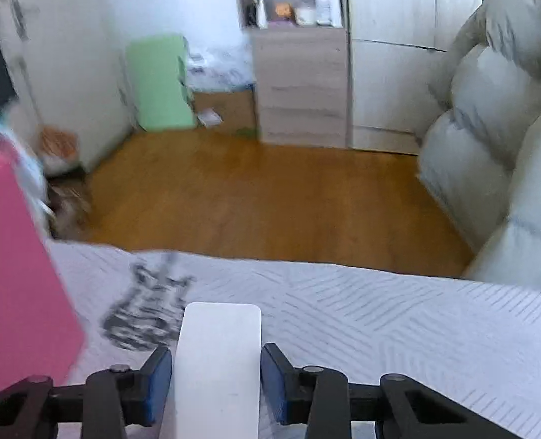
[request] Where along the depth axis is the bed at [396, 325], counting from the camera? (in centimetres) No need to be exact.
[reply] 18 centimetres.
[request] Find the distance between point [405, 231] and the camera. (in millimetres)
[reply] Depth: 1308 millimetres.
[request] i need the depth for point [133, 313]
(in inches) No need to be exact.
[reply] I'd say 8 inches.
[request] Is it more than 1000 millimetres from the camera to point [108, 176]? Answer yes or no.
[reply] Yes.
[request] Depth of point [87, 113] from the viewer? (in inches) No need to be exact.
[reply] It's 71 inches away.
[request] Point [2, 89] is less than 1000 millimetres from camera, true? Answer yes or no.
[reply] Yes.
